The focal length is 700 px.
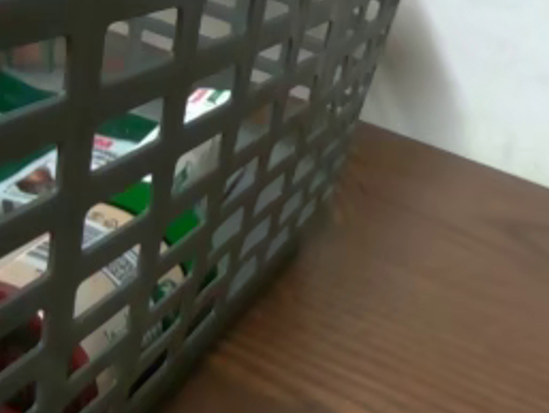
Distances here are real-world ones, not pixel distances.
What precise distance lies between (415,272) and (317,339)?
101mm

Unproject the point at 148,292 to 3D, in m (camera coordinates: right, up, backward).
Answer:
(-0.040, -0.029, -0.244)

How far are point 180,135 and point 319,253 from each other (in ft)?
0.82

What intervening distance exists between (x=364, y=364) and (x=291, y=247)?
0.304 feet

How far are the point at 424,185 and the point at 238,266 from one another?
0.27 m

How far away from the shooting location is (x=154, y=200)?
216mm

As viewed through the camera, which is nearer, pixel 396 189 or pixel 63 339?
pixel 63 339

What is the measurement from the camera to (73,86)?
6.15 inches

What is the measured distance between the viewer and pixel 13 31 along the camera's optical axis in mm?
134

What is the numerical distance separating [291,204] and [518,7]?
0.997ft

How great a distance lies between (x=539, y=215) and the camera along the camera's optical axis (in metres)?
0.54

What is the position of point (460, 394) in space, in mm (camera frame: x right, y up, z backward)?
(97, -99, -351)

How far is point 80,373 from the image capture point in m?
0.22

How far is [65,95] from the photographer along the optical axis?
6.12 inches

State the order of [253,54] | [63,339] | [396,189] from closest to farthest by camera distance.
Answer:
[63,339] → [253,54] → [396,189]

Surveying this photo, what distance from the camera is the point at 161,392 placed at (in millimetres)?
320

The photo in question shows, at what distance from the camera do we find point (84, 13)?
14.8 centimetres

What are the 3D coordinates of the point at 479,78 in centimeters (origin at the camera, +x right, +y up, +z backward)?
(17.8, 11.3, -58.8)

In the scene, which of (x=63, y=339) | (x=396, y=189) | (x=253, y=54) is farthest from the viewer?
(x=396, y=189)

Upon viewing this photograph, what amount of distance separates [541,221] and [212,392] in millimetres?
323

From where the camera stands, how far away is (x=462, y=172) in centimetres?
58.9

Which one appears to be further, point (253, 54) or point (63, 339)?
point (253, 54)
